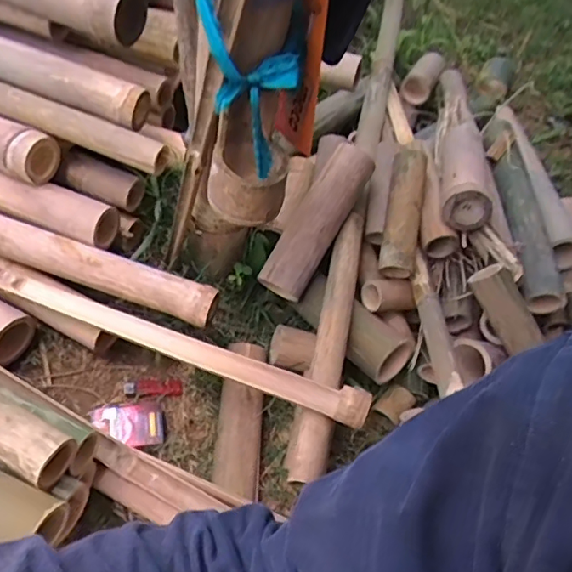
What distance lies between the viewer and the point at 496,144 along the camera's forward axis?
3.236 ft

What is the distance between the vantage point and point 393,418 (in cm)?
82.1

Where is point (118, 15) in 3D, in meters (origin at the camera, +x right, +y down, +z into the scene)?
(-0.222, -0.358, 0.709)

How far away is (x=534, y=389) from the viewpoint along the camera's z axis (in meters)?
0.204

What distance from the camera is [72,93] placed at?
744 mm

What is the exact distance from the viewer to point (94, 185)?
802 millimetres

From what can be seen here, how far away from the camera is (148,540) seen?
339 mm

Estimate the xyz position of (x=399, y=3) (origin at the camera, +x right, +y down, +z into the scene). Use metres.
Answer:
(0.346, -0.857, 1.630)

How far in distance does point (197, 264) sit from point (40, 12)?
42.4 cm

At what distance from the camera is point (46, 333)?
0.800m

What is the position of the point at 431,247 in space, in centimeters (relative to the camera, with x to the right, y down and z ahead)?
(22.9, -6.0, 84.3)

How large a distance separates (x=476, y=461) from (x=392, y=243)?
60.5 cm

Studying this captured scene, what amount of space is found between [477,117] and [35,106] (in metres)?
0.827

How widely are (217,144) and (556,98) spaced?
1.117 metres

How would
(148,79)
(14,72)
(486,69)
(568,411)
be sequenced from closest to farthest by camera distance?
1. (568,411)
2. (14,72)
3. (148,79)
4. (486,69)

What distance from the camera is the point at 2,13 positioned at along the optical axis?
804 mm

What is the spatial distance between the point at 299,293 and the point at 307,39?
0.359 metres

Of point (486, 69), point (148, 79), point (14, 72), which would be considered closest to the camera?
point (14, 72)

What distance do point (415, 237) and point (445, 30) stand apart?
1.239 m

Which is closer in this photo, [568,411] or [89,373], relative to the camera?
[568,411]

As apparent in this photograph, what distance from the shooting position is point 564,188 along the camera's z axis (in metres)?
1.156

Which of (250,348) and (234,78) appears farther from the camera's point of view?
(250,348)

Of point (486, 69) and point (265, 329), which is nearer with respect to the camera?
point (265, 329)
